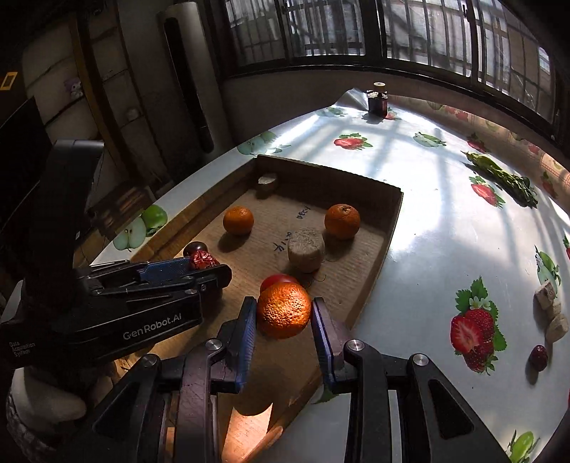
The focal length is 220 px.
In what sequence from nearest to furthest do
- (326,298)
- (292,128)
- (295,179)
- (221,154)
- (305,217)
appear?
(326,298), (305,217), (295,179), (292,128), (221,154)

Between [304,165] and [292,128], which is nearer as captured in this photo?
[304,165]

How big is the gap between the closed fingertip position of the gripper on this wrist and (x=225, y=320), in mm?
69

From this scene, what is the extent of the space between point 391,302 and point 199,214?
22.6 cm

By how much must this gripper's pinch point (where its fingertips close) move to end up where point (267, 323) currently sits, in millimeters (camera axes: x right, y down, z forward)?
(-8, 3, -22)

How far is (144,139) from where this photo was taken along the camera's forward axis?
142.5cm

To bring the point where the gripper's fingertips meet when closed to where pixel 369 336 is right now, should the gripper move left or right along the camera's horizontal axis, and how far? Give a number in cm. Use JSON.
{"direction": "right", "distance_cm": 6.6}

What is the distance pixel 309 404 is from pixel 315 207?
20.0 centimetres

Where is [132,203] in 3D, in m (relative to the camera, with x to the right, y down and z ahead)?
(-0.797, -0.228, 0.959)

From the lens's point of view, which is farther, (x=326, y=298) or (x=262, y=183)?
(x=262, y=183)

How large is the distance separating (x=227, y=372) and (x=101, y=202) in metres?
1.705

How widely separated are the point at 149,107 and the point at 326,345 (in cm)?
202.2

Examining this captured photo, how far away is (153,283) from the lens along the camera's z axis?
113 mm

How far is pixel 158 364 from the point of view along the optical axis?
0.204ft

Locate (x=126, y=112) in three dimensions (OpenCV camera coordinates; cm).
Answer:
(-125.6, -108.4, 118.6)

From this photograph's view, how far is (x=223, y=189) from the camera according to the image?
0.268m

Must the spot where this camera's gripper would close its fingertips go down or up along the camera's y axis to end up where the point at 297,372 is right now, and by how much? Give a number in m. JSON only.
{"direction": "down", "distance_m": 0.054}

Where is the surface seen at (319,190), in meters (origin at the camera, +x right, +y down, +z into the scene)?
(0.046, -0.067, 0.258)

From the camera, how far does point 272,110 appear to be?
1.467 m

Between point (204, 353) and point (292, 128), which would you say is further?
point (292, 128)

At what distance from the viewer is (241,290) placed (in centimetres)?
18.9

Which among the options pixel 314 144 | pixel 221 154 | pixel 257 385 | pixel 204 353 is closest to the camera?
pixel 204 353

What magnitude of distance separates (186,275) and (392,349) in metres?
0.160

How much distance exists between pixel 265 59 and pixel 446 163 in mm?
1769

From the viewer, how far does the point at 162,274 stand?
167mm

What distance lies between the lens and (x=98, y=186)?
4.470ft

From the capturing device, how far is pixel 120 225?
91.5 centimetres
